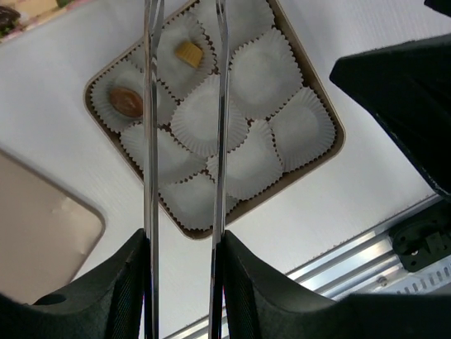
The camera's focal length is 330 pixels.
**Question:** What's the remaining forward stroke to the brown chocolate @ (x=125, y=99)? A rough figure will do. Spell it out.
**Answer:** one hundred ninety-four millimetres

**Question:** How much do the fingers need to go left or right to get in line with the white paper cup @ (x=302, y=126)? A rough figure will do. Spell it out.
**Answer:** right: one hundred twenty-three millimetres

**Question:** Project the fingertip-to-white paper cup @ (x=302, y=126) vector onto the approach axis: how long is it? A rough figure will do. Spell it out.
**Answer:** one hundred ninety-four millimetres

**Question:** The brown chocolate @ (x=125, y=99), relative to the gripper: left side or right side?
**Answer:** left

